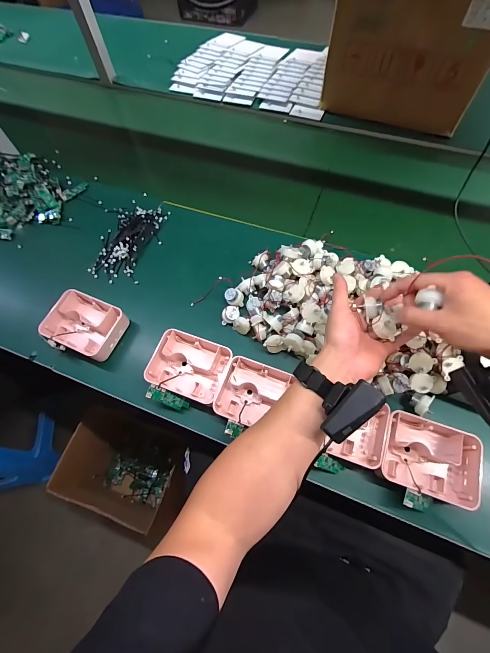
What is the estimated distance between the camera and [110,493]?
103.3 cm

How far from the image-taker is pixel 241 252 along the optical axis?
64.3 centimetres

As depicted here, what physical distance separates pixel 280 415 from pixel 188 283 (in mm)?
360

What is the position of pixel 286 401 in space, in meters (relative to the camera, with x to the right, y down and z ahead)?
(0.050, 0.092, 0.359)

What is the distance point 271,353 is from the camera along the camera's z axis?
20.69 inches

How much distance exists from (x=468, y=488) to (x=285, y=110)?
3.091ft

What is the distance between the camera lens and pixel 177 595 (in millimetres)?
236

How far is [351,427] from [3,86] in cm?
137.3

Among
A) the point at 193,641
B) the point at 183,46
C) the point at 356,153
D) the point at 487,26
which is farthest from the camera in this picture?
the point at 183,46

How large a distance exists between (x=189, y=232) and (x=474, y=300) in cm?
52.1

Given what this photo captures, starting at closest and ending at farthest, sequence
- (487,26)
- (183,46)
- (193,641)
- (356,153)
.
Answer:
(193,641) < (487,26) < (356,153) < (183,46)

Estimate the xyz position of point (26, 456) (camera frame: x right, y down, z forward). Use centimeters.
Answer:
(-75.8, 44.8, 102.0)

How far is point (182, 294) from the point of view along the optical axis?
595mm

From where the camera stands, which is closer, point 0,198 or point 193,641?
point 193,641

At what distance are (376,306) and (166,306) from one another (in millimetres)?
383

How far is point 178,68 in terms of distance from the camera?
0.902 m

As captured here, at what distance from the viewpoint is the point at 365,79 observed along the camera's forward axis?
2.339ft

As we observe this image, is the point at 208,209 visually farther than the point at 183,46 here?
No

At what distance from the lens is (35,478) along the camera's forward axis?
1.072 m

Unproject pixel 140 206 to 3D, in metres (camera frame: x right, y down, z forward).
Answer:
(-0.234, -0.269, 0.663)

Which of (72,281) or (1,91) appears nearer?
(72,281)

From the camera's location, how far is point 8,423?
922mm

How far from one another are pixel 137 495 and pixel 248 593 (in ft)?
2.996
